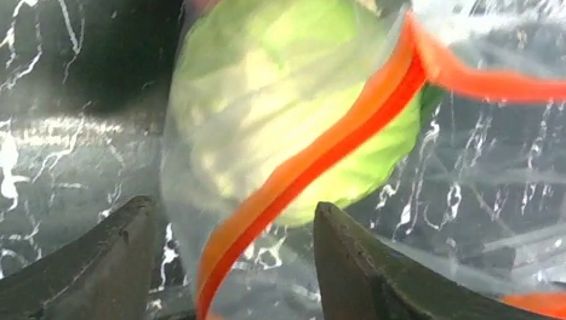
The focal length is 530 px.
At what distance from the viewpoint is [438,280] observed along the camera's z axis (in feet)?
0.300

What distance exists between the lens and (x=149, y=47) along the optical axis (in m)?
0.276

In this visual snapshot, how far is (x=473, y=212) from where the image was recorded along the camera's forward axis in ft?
1.853

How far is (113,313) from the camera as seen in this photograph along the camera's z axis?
97 millimetres

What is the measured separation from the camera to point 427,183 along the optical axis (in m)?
0.491

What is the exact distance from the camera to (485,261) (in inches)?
24.31

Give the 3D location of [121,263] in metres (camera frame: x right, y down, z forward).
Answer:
(-0.033, 0.021, 0.104)

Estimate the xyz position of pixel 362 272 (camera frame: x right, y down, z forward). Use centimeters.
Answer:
(1.4, 2.0, 9.4)

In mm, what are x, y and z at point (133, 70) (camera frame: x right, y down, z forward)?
(-80, -48, 273)

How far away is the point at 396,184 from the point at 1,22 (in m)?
0.336

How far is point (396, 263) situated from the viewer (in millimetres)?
99

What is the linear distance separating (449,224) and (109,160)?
373 mm

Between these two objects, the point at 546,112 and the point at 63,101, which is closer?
the point at 63,101

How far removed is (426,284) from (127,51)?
0.222m

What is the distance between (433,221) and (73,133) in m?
0.367

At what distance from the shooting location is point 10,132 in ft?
0.788

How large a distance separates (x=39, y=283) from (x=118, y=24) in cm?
20.4

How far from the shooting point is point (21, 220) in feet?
0.837

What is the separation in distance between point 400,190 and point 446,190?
0.075 m
